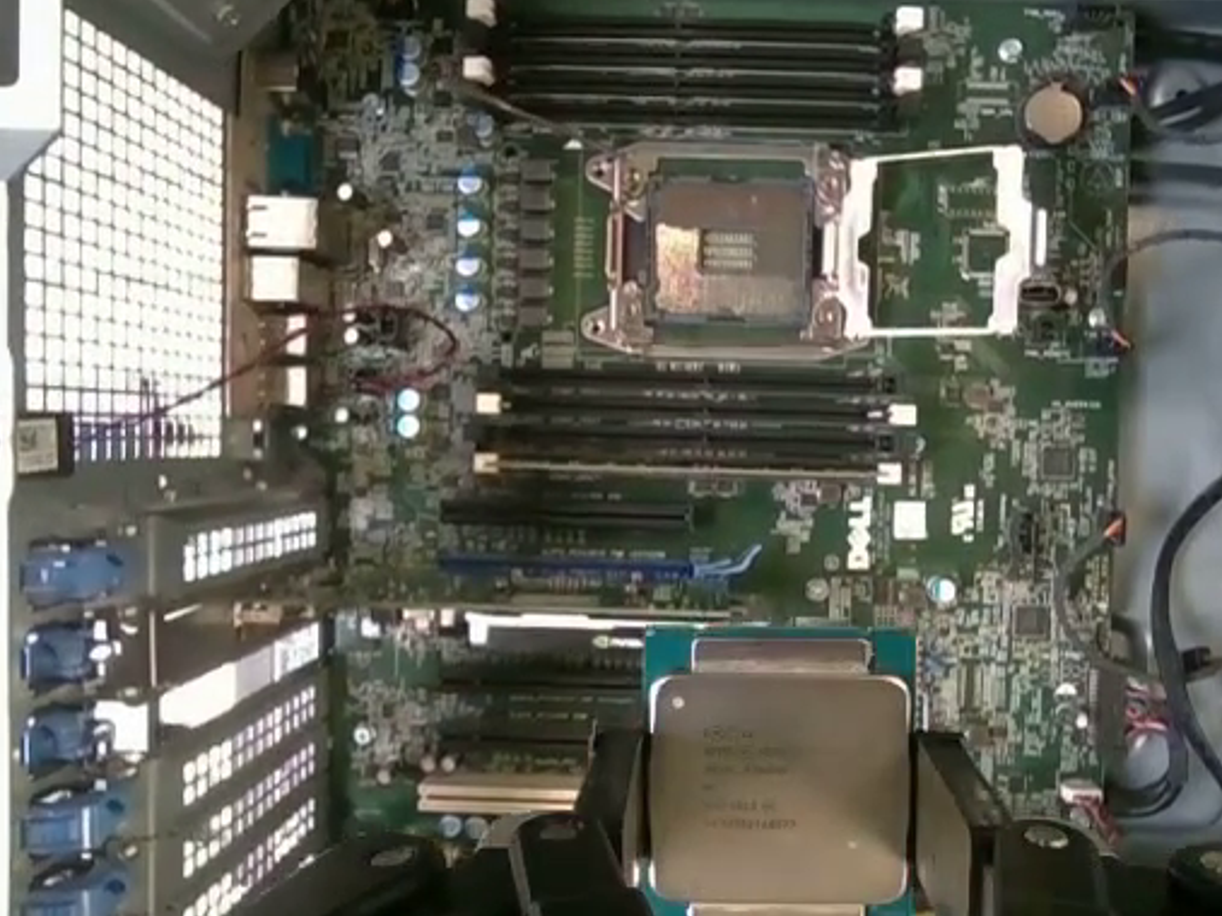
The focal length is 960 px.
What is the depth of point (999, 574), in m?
0.349
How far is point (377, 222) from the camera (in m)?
0.342
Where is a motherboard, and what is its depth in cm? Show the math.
Location: (717, 283)
Endpoints: (326, 414), (1114, 414)
Span in pixels = 1114 - 326 = 788 px
True span ≈ 28.6 cm
Distance from the camera = focal length × true span / span in pixels = 960 × 28.6 / 788 = 34.8 cm
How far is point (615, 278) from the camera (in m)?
0.340
